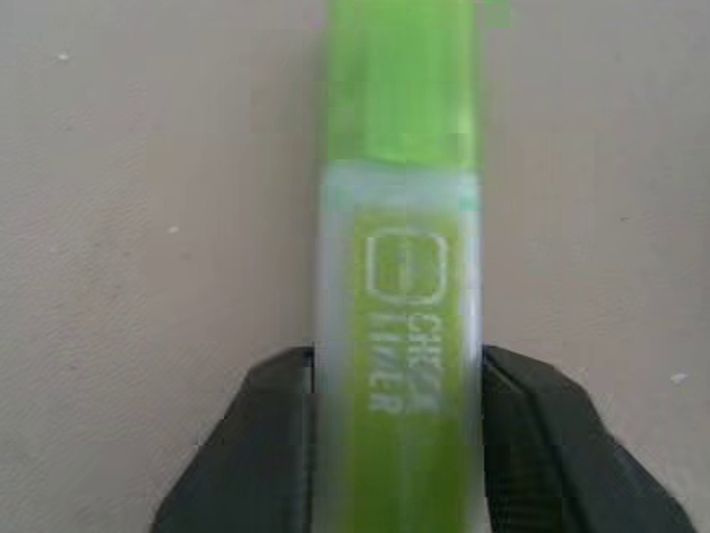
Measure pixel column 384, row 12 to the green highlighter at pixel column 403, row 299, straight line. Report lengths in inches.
Approximately 1.9 in.

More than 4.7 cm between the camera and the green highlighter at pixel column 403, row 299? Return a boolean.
True

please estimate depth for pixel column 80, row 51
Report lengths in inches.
Approximately 4.6 in.

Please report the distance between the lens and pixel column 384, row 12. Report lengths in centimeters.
Approximately 10.9 cm.

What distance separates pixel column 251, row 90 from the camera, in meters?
Approximately 0.113 m.

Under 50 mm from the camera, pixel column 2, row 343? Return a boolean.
False

